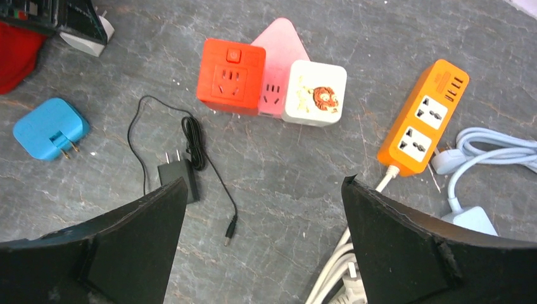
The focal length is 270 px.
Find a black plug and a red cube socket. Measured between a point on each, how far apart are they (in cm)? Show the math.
Black plug: pixel (174, 170), depth ≈ 30.2 cm
Red cube socket: pixel (230, 80), depth ≈ 25.7 cm
Difference across the image ≈ 11.1 cm
Depth difference = 30.2 − 25.7 = 4.5 cm
Straight-line distance = √(difference across the image² + depth difference²) = √(11.1² + 4.5²) = 12.0 cm
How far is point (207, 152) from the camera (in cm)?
33.5
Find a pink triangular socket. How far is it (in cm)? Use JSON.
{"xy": [278, 39], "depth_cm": 32.4}
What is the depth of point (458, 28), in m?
0.41
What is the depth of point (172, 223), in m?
0.13
